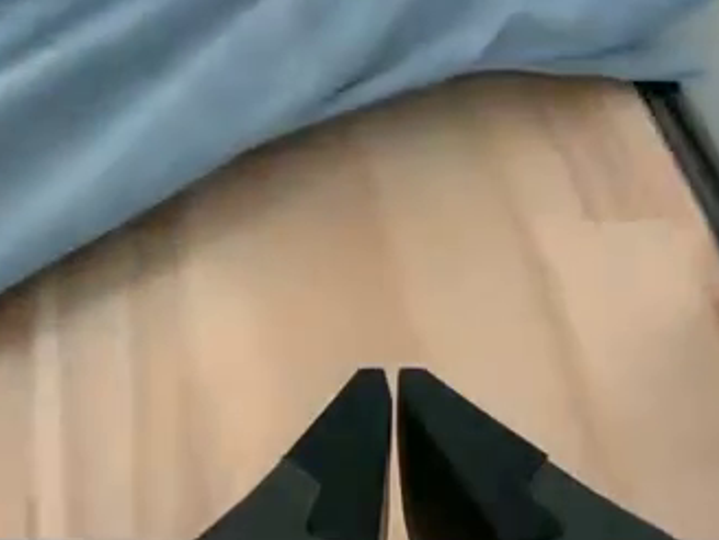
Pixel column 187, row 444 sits 6.1 inches from the camera.
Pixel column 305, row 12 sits 7.9 inches from the camera.
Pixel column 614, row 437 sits 7.1 inches from the camera.
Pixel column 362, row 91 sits 8.1 inches from the camera.
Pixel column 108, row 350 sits 6.4 inches from the camera.
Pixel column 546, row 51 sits 9.1 inches from the camera.
